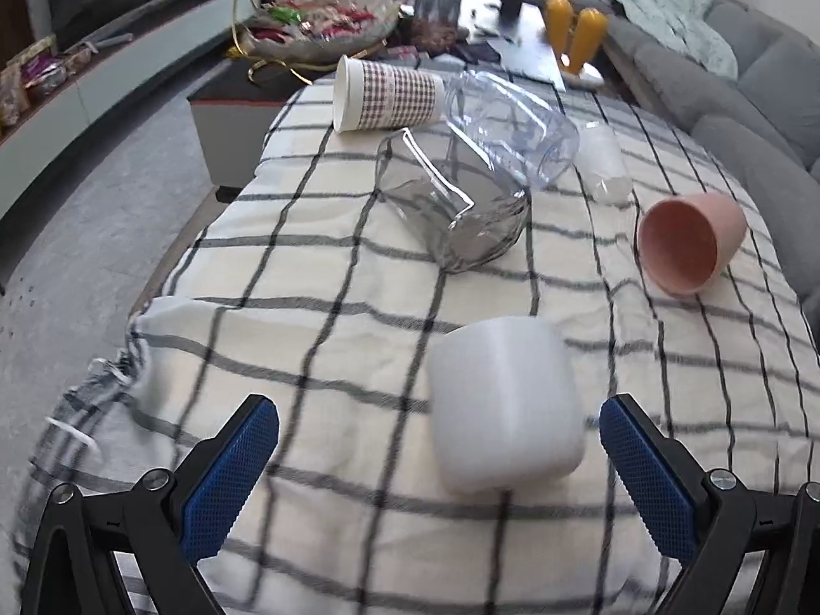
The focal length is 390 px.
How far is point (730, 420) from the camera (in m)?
0.205
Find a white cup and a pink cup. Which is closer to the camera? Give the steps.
White cup: at (508, 418), depth ≈ 14.4 cm
Pink cup: at (688, 238), depth ≈ 27.6 cm
Compare the depths: 14.4 < 27.6
Closer: white cup
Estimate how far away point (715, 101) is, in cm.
93.0
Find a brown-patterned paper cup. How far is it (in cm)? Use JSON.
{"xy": [374, 95], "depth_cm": 29.3}
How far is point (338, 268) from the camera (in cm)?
24.0
